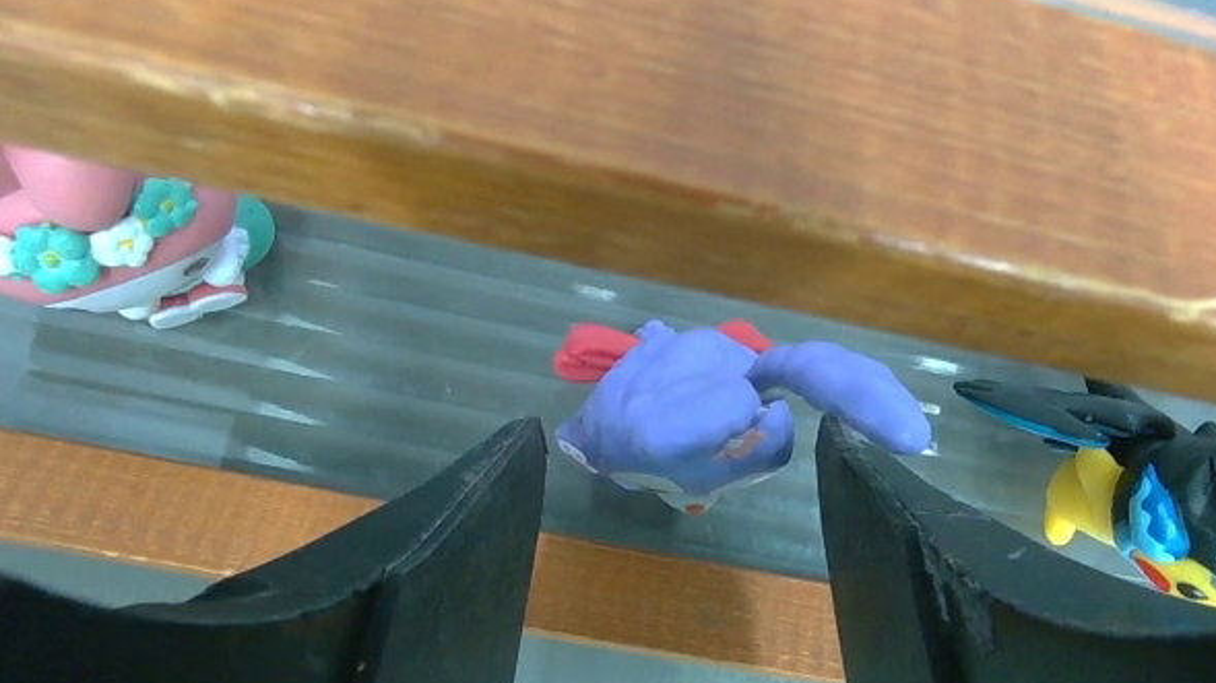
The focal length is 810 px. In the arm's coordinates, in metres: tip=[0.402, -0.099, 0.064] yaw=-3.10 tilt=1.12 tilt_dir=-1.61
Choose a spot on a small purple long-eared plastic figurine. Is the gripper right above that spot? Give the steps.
Small purple long-eared plastic figurine: at (686, 417)
Where the gripper would land: (676, 439)
Offset right in the picture ≈ -0.003 m
Offset up in the picture ≈ 0.000 m
Picture right, in the arm's axes = (cos(yaw), sin(yaw)) = (cos(-3.10), sin(-3.10)) = (-0.999, -0.042)
Picture up, in the arm's axes = (-sin(yaw), cos(yaw)) = (0.042, -0.999)
Move = offset right × picture right + offset up × picture up = -0.003 × (-0.999, -0.042) + 0.000 × (0.042, -0.999) = (0.003, 0.000) m
Target = tip + move = (0.402, -0.099) + (0.003, 0.000) = (0.405, -0.099) m
Length of the move = √(0.003² + 0.000²) = 0.003 m
Lined up (within 0.02 m)? 0.003 < 0.02, so yes
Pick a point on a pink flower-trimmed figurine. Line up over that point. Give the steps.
Pink flower-trimmed figurine: at (98, 240)
Where the gripper would land: (676, 439)
Offset right in the picture ≈ -0.093 m
Offset up in the picture ≈ 0.025 m
Picture right, in the arm's axes = (cos(yaw), sin(yaw)) = (cos(-3.10), sin(-3.10)) = (-0.999, -0.042)
Picture up, in the arm's axes = (-sin(yaw), cos(yaw)) = (0.042, -0.999)
Move = offset right × picture right + offset up × picture up = -0.093 × (-0.999, -0.042) + 0.025 × (0.042, -0.999) = (0.094, -0.021) m
Target = tip + move = (0.402, -0.099) + (0.094, -0.021) = (0.496, -0.120) m
Length of the move = √(0.094² + (-0.021)²) = 0.096 m
Lined up already (within 0.02 m)? 0.096 ≥ 0.02, so no
